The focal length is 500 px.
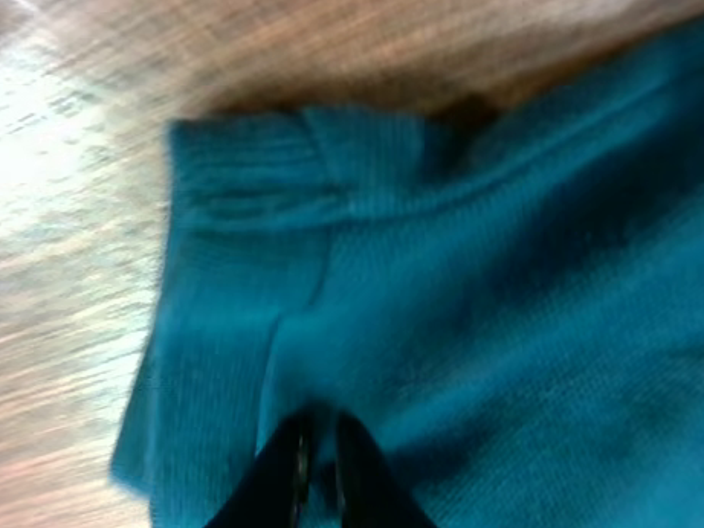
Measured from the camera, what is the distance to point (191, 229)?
8.3 centimetres

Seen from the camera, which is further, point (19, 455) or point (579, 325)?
point (19, 455)

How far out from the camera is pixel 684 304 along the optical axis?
9.3cm

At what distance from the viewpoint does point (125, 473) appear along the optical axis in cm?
11.7

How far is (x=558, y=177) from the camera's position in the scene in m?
0.08

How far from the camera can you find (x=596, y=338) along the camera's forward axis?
96mm

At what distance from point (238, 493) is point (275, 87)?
5.8cm

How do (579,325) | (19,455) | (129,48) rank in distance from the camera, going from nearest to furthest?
(129,48), (579,325), (19,455)

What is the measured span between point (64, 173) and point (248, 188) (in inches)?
1.24

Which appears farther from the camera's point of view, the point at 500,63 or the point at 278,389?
the point at 278,389

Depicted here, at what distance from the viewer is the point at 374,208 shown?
0.08m

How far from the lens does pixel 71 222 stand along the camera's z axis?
0.09 meters

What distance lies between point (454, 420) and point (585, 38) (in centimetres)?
7.3

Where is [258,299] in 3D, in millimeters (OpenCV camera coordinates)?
(-17, 6, 88)

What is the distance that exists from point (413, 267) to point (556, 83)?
37 mm

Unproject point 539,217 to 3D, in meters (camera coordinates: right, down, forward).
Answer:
(0.032, -0.008, 0.086)

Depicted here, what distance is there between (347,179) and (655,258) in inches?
2.10

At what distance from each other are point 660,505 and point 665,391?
0.04 m

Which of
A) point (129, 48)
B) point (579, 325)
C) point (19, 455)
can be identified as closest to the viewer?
point (129, 48)

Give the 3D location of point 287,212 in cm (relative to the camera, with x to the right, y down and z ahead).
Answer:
(-1.1, -0.9, 8.2)

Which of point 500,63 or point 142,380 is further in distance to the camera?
point 142,380

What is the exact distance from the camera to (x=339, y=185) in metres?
0.08

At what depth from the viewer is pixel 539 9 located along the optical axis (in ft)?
0.24
